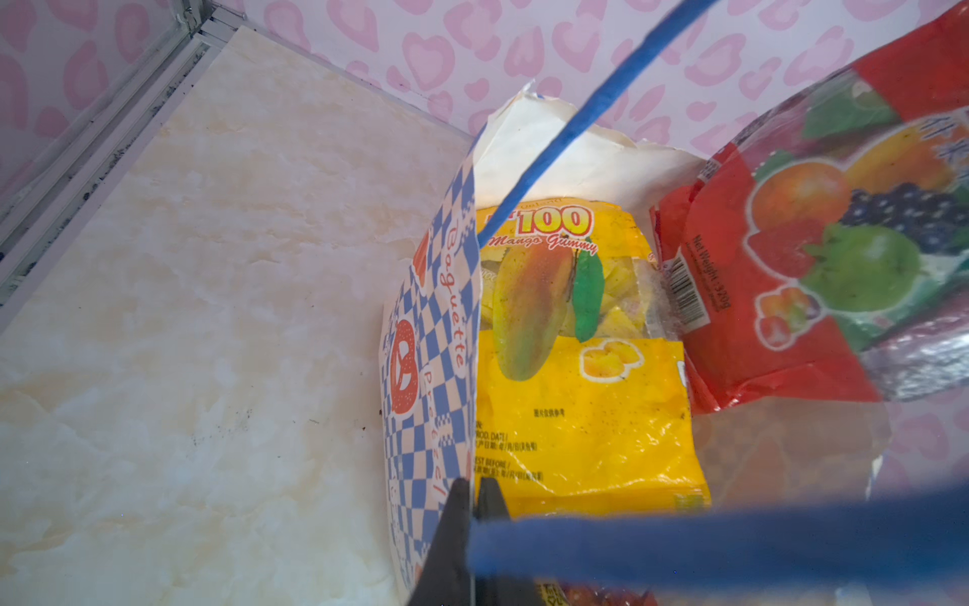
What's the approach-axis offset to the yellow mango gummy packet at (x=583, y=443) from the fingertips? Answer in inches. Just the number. 2.0
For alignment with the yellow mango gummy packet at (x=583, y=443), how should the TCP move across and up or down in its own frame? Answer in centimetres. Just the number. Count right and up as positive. [+5.2, -3.7]
